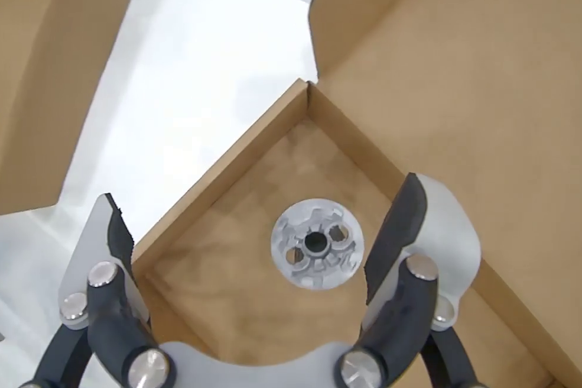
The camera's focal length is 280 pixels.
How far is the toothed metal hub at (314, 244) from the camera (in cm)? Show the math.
Actual size ≈ 5.8 cm
Opposite edges: (271, 244), (363, 244)
Size in pixels = 363 - 271 = 92 px
Depth = focal length · actual size / size in pixels = 280 · 5.8 / 92 = 17.7 cm
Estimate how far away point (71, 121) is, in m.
0.241
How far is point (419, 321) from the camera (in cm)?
7.0
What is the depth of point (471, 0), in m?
0.132
